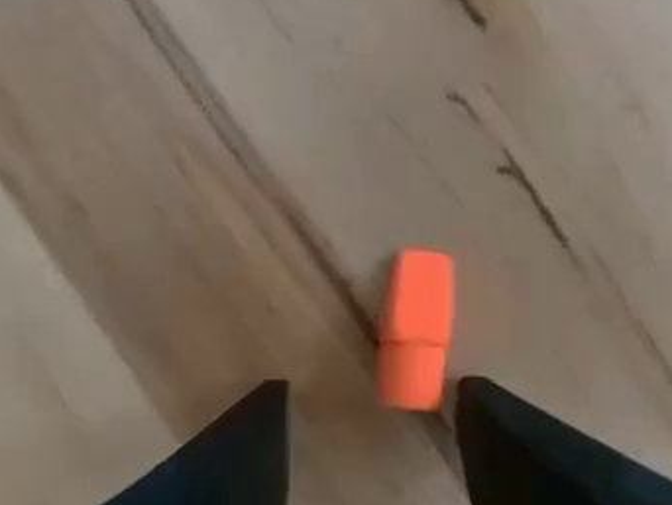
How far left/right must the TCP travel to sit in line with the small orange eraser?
0.2 inches right.
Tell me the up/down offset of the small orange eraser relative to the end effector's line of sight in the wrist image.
0.6 inches up.
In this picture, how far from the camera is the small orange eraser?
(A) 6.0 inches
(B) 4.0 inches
B
